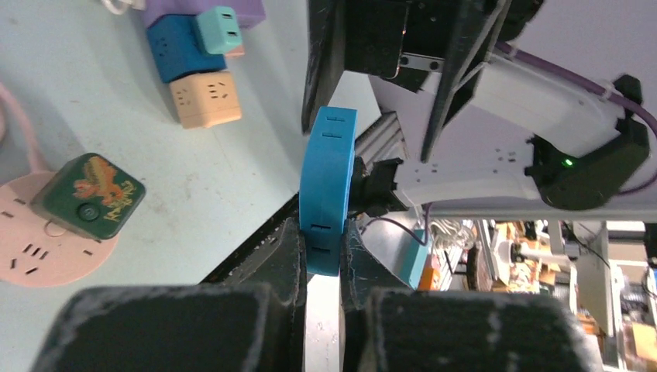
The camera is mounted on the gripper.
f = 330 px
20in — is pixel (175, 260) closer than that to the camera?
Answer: Yes.
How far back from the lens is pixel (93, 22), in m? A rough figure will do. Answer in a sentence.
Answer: Seen from the camera, pixel (93, 22) lies at a depth of 0.35m.
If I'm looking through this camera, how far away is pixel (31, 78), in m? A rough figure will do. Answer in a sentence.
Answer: Relative to the camera, pixel (31, 78) sits at a depth of 0.31m.
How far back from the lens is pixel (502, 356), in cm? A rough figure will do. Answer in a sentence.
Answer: Measured from the camera, pixel (502, 356) is 3cm away.
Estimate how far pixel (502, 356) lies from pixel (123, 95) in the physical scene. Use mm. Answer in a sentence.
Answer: The distance from pixel (123, 95) to pixel (502, 356) is 431mm.
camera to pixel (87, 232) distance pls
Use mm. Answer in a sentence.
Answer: The camera is separated from pixel (87, 232) by 262mm.
